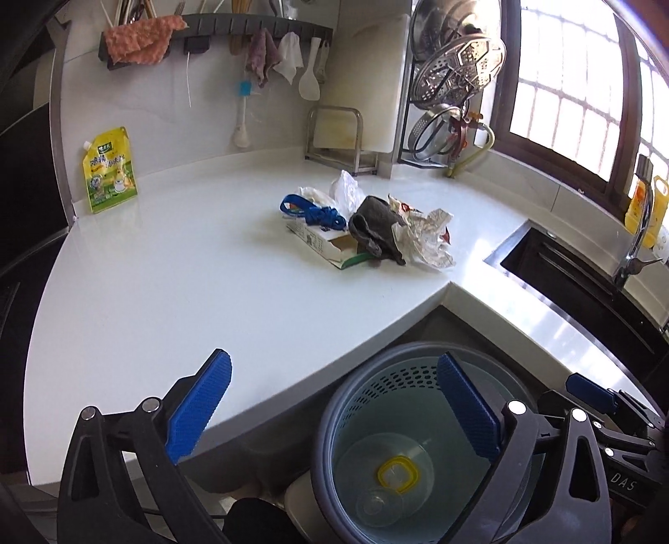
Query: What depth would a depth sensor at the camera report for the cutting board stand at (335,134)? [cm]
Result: Approximately 59.1 cm.
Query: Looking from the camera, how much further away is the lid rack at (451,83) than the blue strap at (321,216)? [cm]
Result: 15.2 cm behind.
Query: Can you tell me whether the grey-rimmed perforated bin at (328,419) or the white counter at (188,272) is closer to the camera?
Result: The grey-rimmed perforated bin is the nearer one.
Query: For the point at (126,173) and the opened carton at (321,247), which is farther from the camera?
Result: That would be the point at (126,173).
